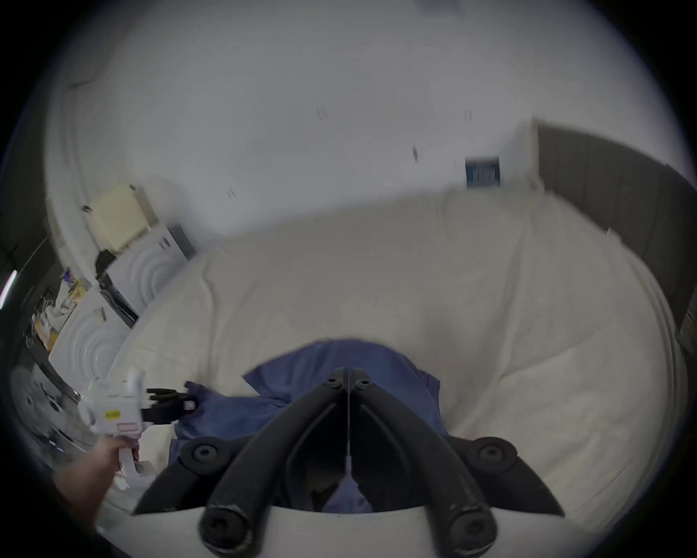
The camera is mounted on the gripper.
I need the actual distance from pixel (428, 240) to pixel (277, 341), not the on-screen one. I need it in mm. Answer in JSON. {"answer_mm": 415}
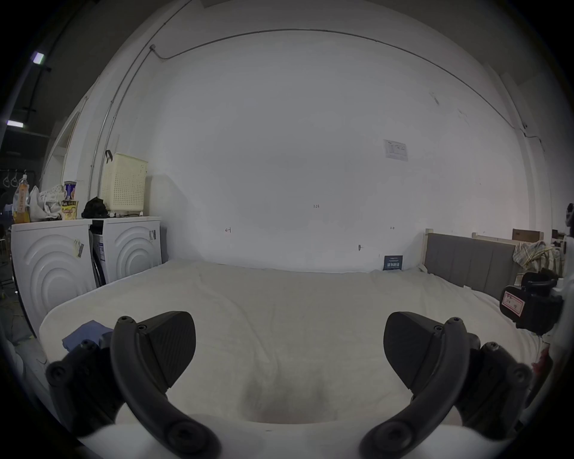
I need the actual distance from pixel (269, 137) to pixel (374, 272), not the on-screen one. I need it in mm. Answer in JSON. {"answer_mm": 1269}
